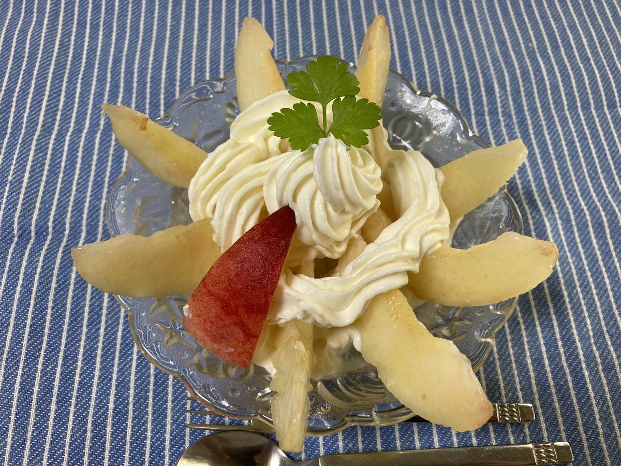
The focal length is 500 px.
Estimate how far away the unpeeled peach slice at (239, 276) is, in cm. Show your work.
Opposite edges: (285, 206), (231, 363)
Physical span: about 6.0 cm
Span in the image = sqrt((285 - 231)^2 + (363 - 206)^2) = 166 px
Distance = focal length * physical span / span in the image = 500 * 6.0 / 166 = 18.1 cm
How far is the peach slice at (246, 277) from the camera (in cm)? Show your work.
Opposite edges: (286, 206), (232, 364)
Physical span: about 6.0 cm
Span in the image = sqrt((286 - 232)^2 + (364 - 206)^2) = 167 px
Distance = focal length * physical span / span in the image = 500 * 6.0 / 167 = 18.0 cm
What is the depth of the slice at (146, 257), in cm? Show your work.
Opposite edges: (81, 276), (220, 250)
Physical span: about 5.5 cm
Span in the image = sqrt((220 - 81)^2 + (276 - 250)^2) = 141 px
Distance = focal length * physical span / span in the image = 500 * 5.5 / 141 = 19.5 cm
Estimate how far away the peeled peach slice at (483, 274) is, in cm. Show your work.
Opposite edges: (409, 287), (558, 252)
Physical span: about 6.0 cm
Span in the image = sqrt((558 - 409)^2 + (287 - 252)^2) = 153 px
Distance = focal length * physical span / span in the image = 500 * 6.0 / 153 = 19.6 cm
